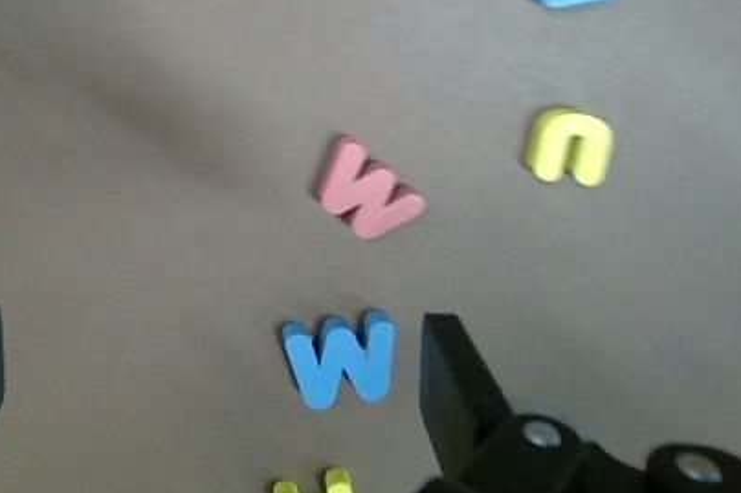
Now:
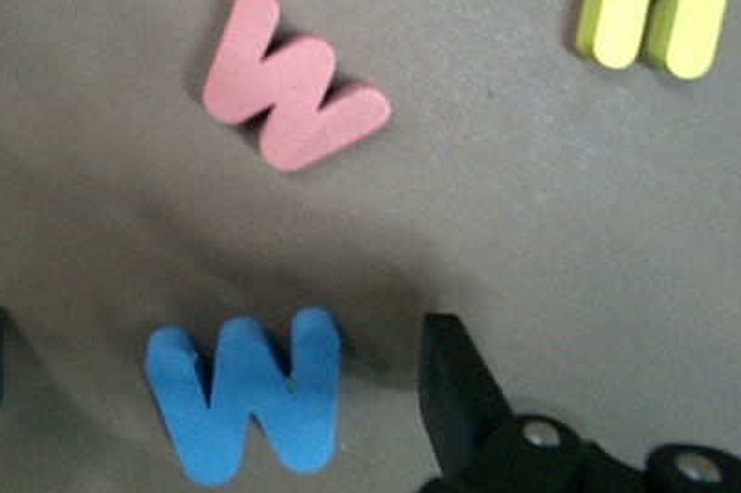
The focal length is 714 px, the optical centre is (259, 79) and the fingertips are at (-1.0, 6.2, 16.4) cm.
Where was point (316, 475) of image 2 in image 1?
[378, 404]
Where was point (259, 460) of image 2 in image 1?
[347, 395]
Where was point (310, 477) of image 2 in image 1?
[375, 405]
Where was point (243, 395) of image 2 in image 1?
[339, 359]
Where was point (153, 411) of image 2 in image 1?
[287, 367]
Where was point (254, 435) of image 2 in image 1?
[344, 381]
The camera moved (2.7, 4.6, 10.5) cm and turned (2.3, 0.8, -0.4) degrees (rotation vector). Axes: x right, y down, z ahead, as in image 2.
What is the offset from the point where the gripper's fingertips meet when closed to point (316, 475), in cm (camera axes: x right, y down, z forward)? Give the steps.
Same point in image 1: (378, 404)
Lens distortion: small
Without the rotation = (378, 404) rotated by (-2.3, -0.8, 0.4) degrees = (368, 439)
Shift in x = 368 - 316 = 52 px
Pixels from centre = 368 - 259 = 109 px
Depth = (focal length × move right - pixels from centre × move ahead) / shift = (714 × 2.7 - 109 × 10.5) / 52 = (1927.8 - 1144.5) / 52 = 783.3 / 52 = 15.1 cm
Right of the camera = (x - centre x) × depth / focal length = (316 - 259) × 15.1 / 714 = 1.2 cm
Down from the camera = (y - centre y) × depth / focal length = (475 - 79) × 15.1 / 714 = 8.4 cm
Offset = (right, down, depth) - fingertips = (1.2, 8.4, 15.1) - (-1.0, 6.2, 16.4) = (2.2, 2.2, -1.3) cm
If I closed now, would that point be between the fingertips? no
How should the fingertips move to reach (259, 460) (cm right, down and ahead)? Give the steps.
Same point in image 1: (347, 395)
Lens distortion: small
Without the rotation = (347, 395) rotated by (-2.3, -0.8, 0.4) degrees = (336, 430)
Shift in x = 336 - 259 = 77 px
Pixels from centre = 336 - 259 = 77 px
Depth = (focal length × move right - pixels from centre × move ahead) / shift = (714 × 2.7 - 77 × 10.5) / 77 = (1927.8 - 808.5) / 77 = 1119.3 / 77 = 14.5 cm
Right of the camera = (x - centre x) × depth / focal length = (259 - 259) × 14.5 / 714 = 0.0 cm
Down from the camera = (y - centre y) × depth / focal length = (460 - 79) × 14.5 / 714 = 7.7 cm
Offset = (right, down, depth) - fingertips = (0.0, 7.7, 14.5) - (-1.0, 6.2, 16.4) = (1.0, 1.5, -1.9) cm
If I closed now, would that point be between the fingertips? maybe
